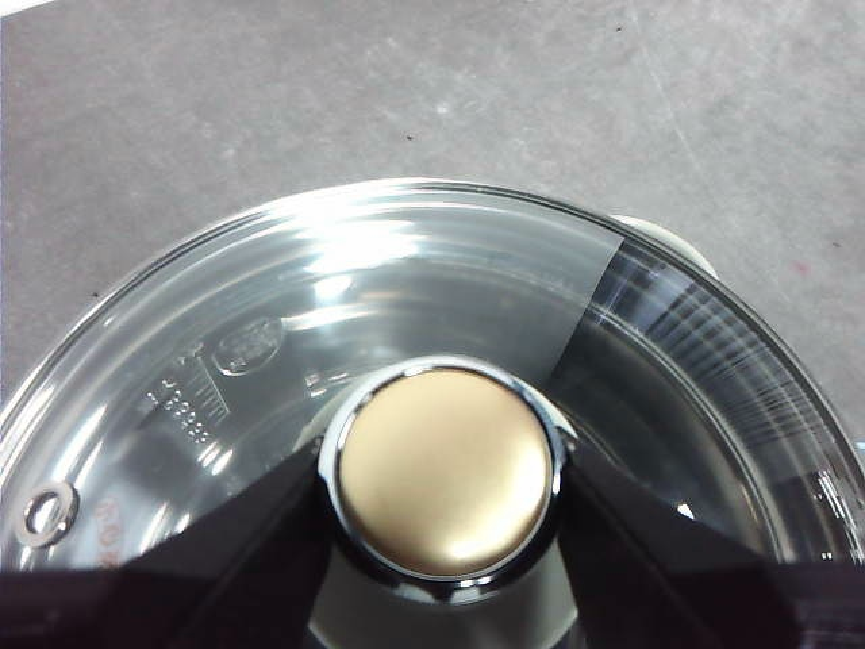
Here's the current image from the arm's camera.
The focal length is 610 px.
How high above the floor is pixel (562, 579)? About 17.5 cm.
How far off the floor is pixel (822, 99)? About 0.0 cm.
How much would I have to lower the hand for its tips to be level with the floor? About 17.5 cm.
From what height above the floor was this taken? About 30.2 cm.
